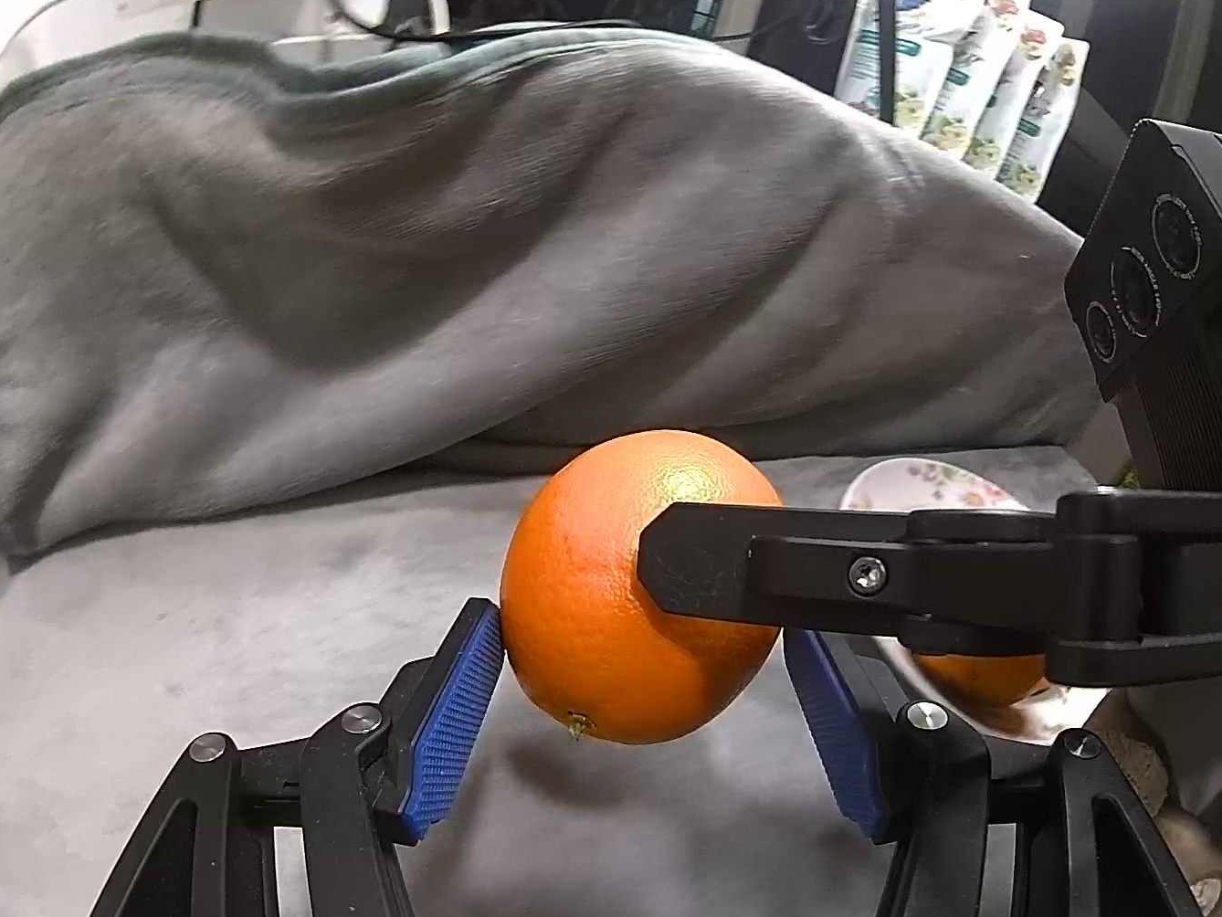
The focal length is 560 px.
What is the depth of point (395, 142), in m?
0.14
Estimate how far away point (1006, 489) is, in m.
0.36
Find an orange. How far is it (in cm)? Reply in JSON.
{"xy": [617, 669], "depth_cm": 10.0}
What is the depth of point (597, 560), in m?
0.10
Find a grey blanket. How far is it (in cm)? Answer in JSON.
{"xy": [237, 277], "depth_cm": 16.5}
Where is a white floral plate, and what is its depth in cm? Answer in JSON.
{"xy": [907, 483], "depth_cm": 29.0}
